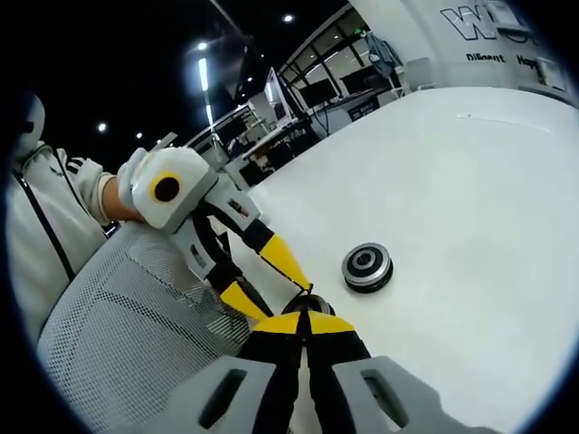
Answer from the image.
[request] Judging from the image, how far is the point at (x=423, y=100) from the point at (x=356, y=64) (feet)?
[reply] about 10.6 feet
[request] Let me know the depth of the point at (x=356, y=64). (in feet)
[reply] about 8.3 feet
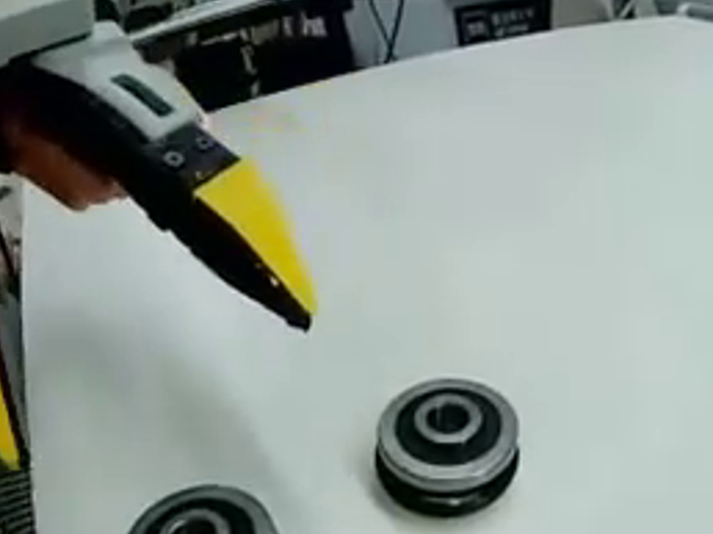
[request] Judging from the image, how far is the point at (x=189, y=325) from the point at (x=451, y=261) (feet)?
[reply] about 0.4 feet
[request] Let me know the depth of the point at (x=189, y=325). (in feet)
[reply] about 0.8 feet
